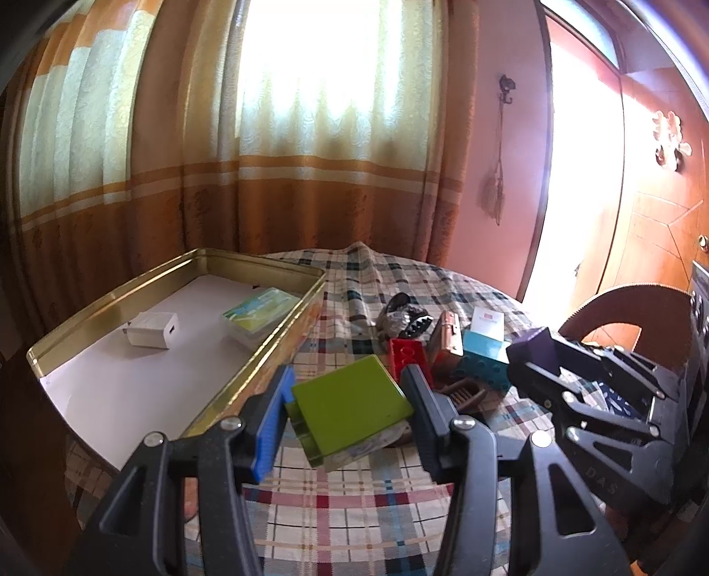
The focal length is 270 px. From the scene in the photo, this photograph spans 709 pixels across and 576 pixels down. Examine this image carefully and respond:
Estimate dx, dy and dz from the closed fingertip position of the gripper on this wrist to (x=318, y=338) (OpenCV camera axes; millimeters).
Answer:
(-29, 2, 152)

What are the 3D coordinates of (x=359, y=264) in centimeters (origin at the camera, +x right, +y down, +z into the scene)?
(2.2, -6.6, 46.4)

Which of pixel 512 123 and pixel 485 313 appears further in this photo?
pixel 512 123

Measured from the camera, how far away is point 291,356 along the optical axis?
238 millimetres

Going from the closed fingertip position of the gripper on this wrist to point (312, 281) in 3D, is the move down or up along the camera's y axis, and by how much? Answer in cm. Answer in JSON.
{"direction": "up", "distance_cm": 6.1}

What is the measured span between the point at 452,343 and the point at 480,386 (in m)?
0.046

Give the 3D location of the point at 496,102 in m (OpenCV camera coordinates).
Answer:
(0.530, -0.713, 0.650)

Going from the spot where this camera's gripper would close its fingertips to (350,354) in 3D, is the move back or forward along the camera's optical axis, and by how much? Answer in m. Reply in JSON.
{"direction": "forward", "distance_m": 0.131}

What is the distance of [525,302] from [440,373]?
117.4 centimetres

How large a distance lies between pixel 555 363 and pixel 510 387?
85mm

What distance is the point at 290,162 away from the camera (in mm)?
633

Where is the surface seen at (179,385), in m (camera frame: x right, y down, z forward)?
(-0.135, 0.067, 0.182)

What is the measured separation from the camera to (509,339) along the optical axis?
294 millimetres

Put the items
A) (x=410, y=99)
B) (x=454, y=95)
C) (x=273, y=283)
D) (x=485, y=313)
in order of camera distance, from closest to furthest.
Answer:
1. (x=485, y=313)
2. (x=273, y=283)
3. (x=454, y=95)
4. (x=410, y=99)

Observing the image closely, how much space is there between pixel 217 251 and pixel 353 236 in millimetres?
440

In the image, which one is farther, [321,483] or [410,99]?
[410,99]

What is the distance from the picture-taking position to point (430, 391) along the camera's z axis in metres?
0.094

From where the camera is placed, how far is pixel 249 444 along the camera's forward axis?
71 mm

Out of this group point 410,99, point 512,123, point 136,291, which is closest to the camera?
point 136,291

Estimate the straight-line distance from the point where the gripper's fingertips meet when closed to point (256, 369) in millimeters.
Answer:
67

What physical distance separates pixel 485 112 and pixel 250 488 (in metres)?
1.084

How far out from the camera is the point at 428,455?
0.244ft

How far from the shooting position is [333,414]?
0.300 ft

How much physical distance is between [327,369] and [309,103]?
659 millimetres

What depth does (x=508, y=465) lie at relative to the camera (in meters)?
0.062

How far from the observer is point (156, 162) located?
50.4cm

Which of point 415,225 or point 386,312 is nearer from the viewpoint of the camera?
point 386,312
